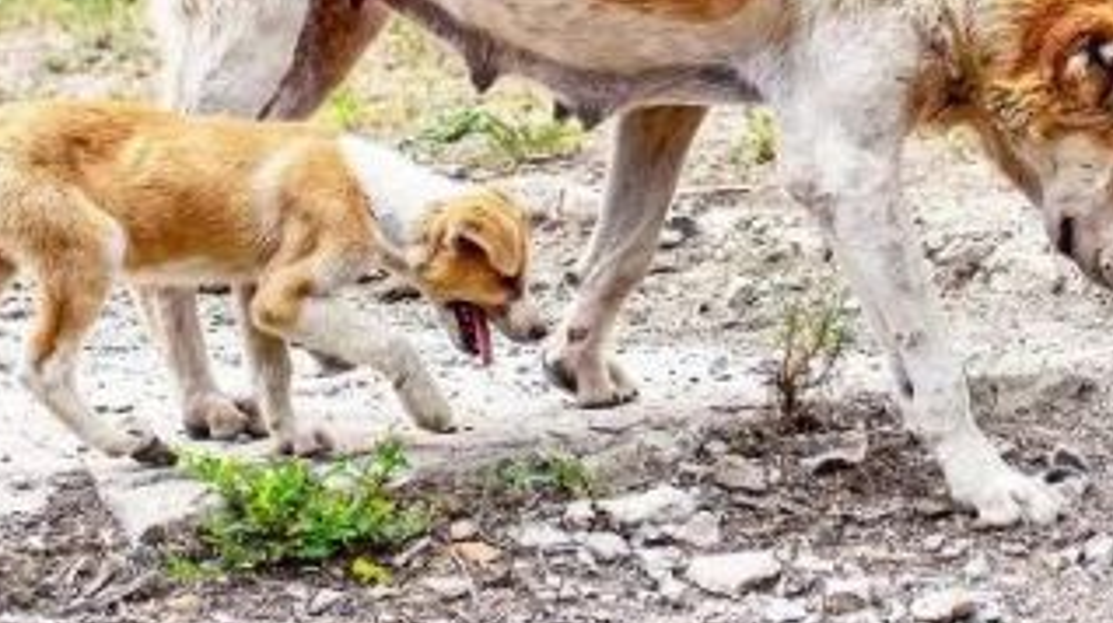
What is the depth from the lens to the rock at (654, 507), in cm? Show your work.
Edges: (605, 522), (697, 499)
True size parallel to the image plane ≈ 15.5 cm
Size in the image = √((697 − 605)² + (522 − 499)²) = 95 px
Focal length ≈ 2920 px
Distance = focal length × true size ÷ size in the image = 2920 × 15.5 ÷ 95 = 476.4 cm
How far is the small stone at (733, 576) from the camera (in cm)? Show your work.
Edges: (683, 577), (783, 569)
True size parallel to the image plane ≈ 15.2 cm
Size in the image = √((783 − 683)² + (577 − 569)²) = 100 px
Distance = focal length × true size ÷ size in the image = 2920 × 15.2 ÷ 100 = 443.8 cm
